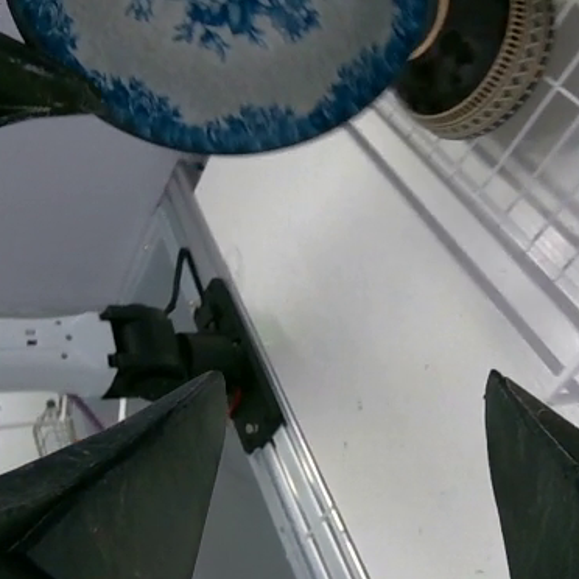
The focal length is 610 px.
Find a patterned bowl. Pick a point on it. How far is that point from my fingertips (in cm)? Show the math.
Where the fingertips would meet: pixel (353, 387), depth ≈ 14.9 cm
Patterned bowl: pixel (215, 45), depth ≈ 21.0 cm
Forward = object depth - fingertip depth = 21.0 - 14.9 = 6.1 cm
Right of the fingertips ≈ -5.0 cm
Down from the fingertips ≈ -11.0 cm
Distance = sqrt(forward^2 + right^2 + down^2) = sqrt(6.1^2 + (-5.0)^2 + (-11.0)^2) = 13.5 cm
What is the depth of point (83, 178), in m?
0.757
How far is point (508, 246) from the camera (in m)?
0.419
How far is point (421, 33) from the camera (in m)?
0.210
